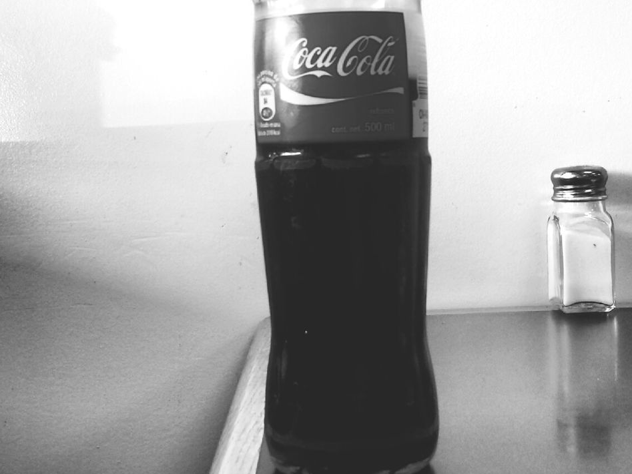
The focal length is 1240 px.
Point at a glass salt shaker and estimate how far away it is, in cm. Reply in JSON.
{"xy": [580, 242], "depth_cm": 75.3}
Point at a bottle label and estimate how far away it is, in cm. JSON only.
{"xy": [333, 79], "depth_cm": 48.3}
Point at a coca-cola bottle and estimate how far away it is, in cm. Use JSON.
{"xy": [343, 128], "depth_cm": 48.4}
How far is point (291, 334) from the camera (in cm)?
50.4
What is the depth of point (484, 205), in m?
0.794
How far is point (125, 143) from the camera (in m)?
0.797
